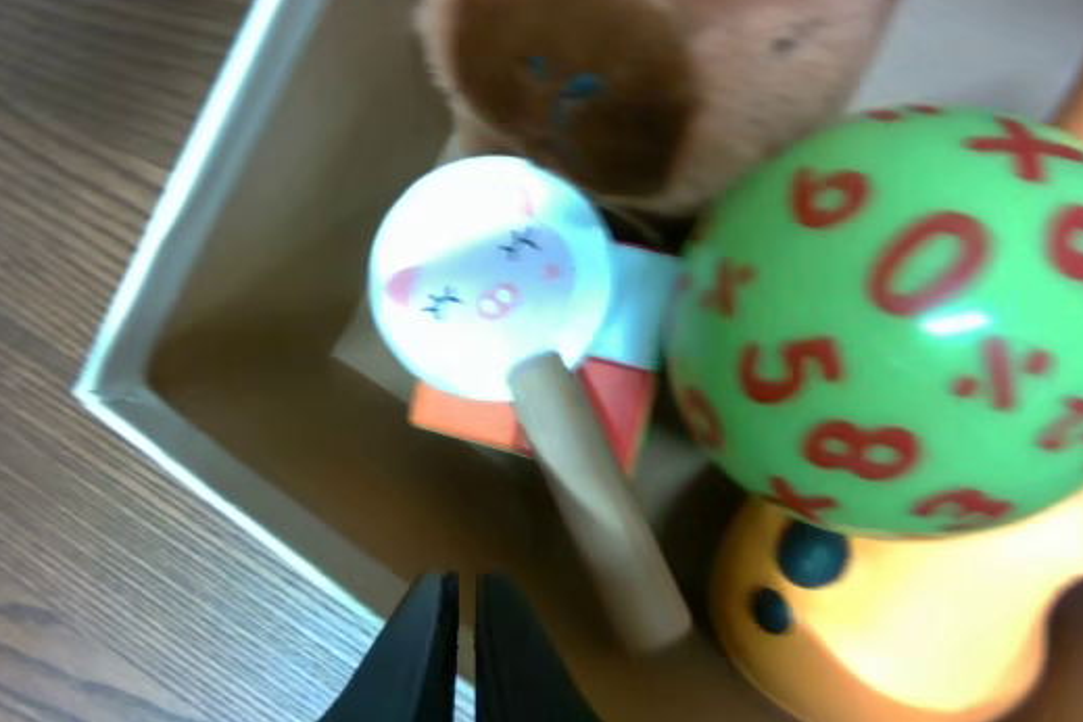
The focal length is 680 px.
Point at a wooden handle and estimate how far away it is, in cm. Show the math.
Position in the image: (591, 489)
Edges: (530, 360), (664, 645)
Apparent size = √((664 - 530)² + (645 - 360)²) = 315 px
Real size ≈ 5.8 cm
Depth = focal length · real size / apparent size = 680 · 5.8 / 315 = 12.5 cm
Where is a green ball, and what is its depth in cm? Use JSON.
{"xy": [898, 322], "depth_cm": 7.9}
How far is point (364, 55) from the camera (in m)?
0.126
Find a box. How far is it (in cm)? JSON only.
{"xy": [253, 395], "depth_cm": 15.0}
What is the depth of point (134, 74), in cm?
22.3
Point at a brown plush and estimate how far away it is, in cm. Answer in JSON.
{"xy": [647, 86], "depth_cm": 9.0}
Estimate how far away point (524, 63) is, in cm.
9.4
